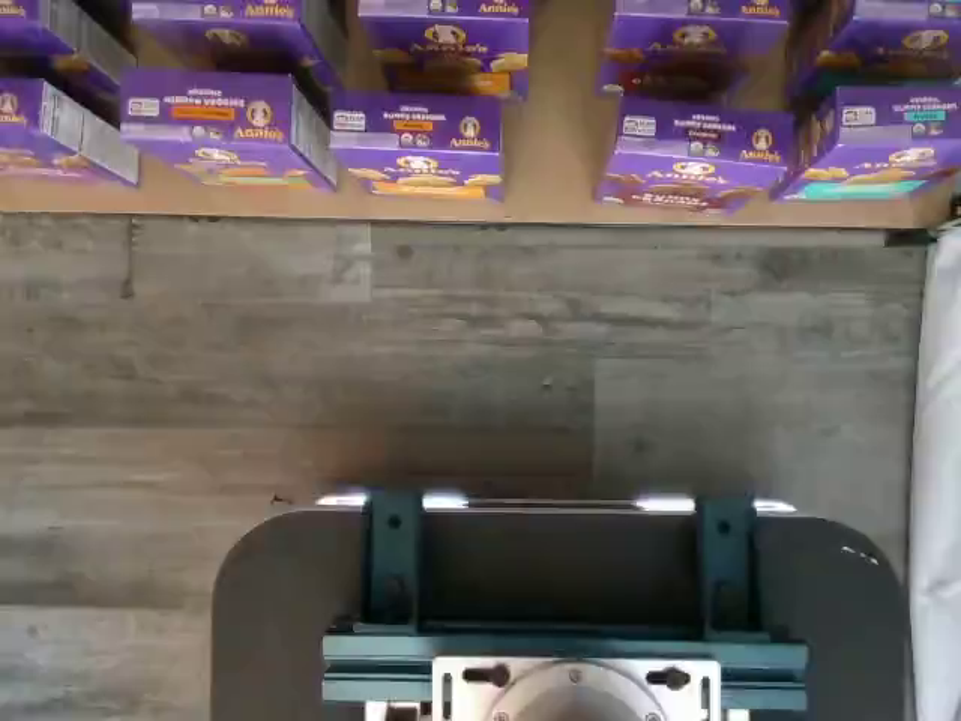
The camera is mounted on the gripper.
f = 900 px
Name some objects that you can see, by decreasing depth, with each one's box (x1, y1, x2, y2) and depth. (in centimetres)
1. brown wooden shelf: [0, 0, 949, 228]; 92.1 cm
2. purple snack box: [359, 0, 532, 98]; 78.8 cm
3. purple snack box: [599, 0, 791, 99]; 78.0 cm
4. purple snack box: [788, 0, 961, 95]; 76.1 cm
5. purple snack box: [0, 78, 138, 185]; 76.0 cm
6. purple snack box: [122, 69, 336, 189]; 73.5 cm
7. purple snack box: [332, 93, 503, 200]; 72.9 cm
8. purple snack box: [598, 98, 794, 213]; 72.5 cm
9. purple snack box: [776, 84, 961, 200]; 72.5 cm

